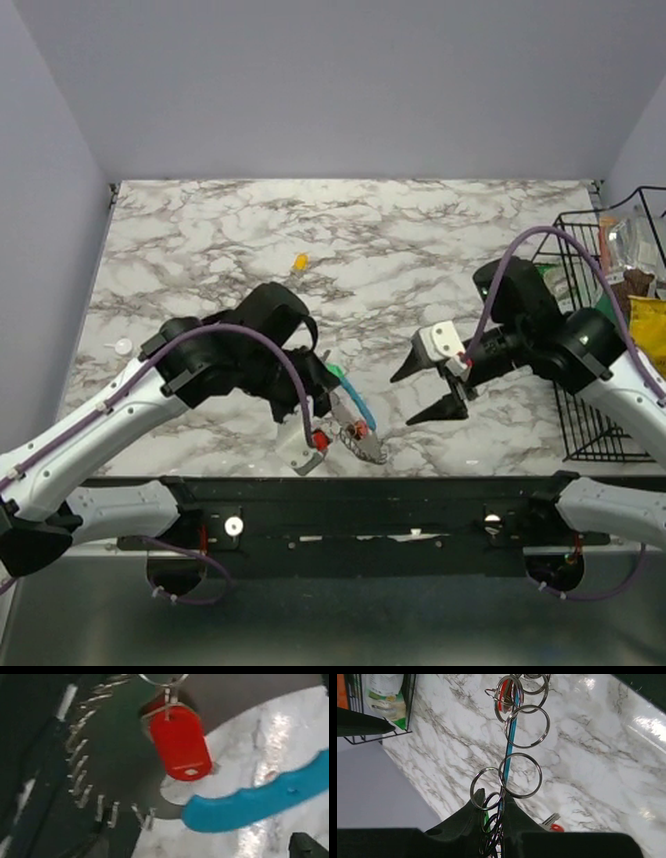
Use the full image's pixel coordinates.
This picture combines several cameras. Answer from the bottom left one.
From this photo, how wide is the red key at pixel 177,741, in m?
0.022m.
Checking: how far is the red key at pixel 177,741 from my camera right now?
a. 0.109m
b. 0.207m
b
